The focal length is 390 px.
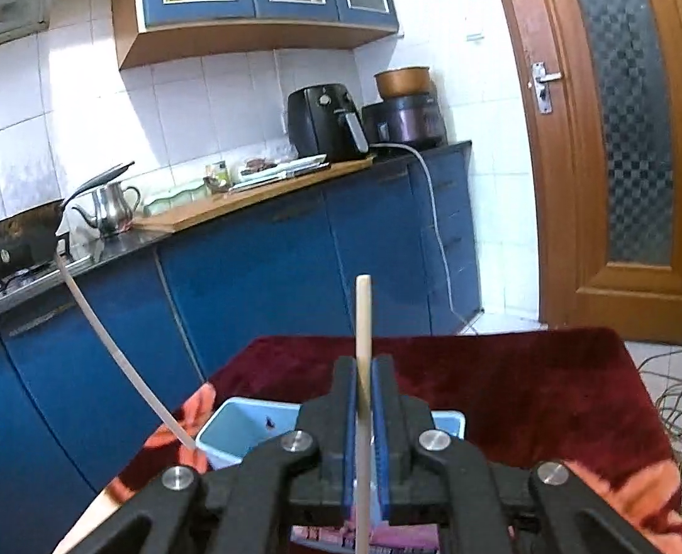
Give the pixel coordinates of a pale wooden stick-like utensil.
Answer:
(362, 336)

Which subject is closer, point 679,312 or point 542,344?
point 542,344

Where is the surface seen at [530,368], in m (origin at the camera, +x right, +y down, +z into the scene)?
(0.224, 0.111, 0.413)

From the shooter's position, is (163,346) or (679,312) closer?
(163,346)

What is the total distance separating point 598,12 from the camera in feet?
2.65

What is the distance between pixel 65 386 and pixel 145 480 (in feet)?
1.36

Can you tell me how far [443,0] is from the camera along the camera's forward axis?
121.2 cm

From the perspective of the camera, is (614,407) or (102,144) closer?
(614,407)

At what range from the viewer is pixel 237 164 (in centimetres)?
133.5

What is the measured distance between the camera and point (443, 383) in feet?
1.42

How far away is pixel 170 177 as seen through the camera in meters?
1.18

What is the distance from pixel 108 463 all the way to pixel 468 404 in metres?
0.77

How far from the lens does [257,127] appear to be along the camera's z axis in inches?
53.94

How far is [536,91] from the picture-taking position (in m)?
1.06

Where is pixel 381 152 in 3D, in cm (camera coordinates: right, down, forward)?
(14.4, -44.9, 133.9)

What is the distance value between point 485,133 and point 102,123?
138.2cm

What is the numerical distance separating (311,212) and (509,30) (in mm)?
970

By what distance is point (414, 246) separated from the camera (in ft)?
4.25

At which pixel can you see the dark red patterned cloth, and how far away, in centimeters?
(548, 386), 37.5 centimeters
